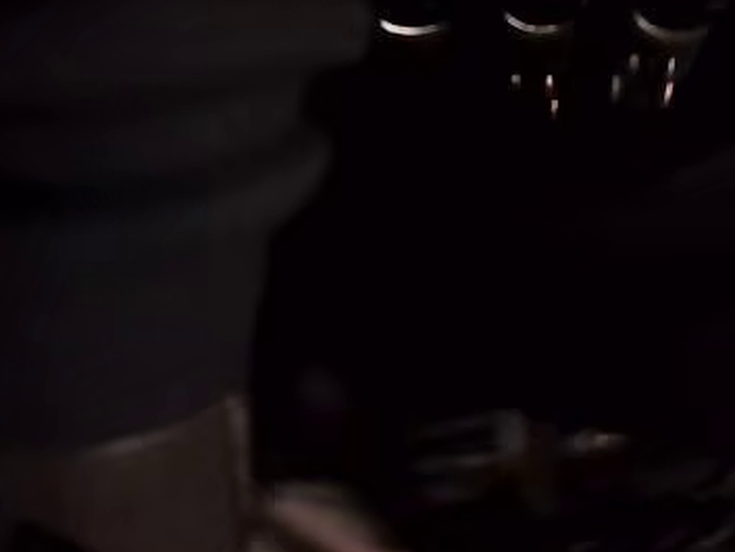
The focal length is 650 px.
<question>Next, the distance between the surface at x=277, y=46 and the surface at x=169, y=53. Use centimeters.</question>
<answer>0.9 centimeters</answer>
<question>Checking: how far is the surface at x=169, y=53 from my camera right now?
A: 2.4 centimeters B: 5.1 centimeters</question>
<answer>B: 5.1 centimeters</answer>
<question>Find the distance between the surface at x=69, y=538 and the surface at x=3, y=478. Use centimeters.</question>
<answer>0.9 centimeters</answer>
